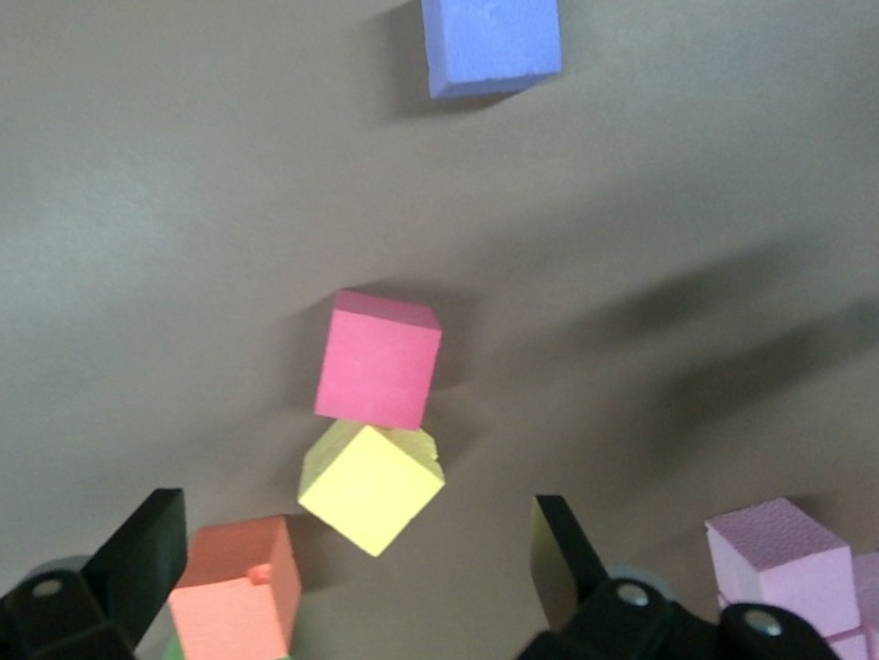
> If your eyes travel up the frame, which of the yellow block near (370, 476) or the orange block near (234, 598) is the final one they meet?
the yellow block
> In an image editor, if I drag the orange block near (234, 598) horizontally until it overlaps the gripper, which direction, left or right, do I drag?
right
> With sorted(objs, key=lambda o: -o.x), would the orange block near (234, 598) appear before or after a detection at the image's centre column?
after
